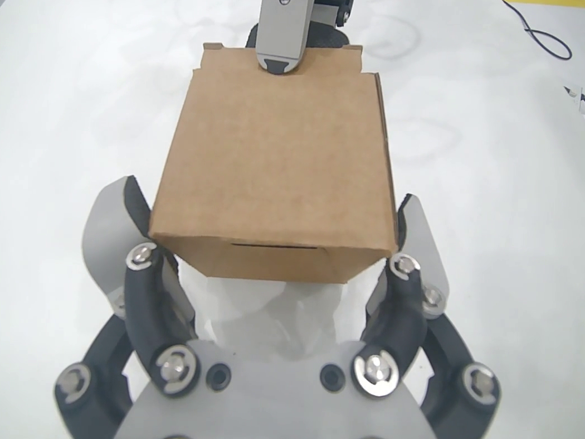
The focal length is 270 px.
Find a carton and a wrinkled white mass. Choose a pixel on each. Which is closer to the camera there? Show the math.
Carton: at (278, 170), depth ≈ 9.3 cm
Wrinkled white mass: at (274, 313), depth ≈ 14.8 cm
Comparison: 9.3 < 14.8
Closer to the camera: carton
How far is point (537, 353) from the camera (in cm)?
13.5
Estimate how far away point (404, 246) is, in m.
0.091
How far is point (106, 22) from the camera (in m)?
0.266
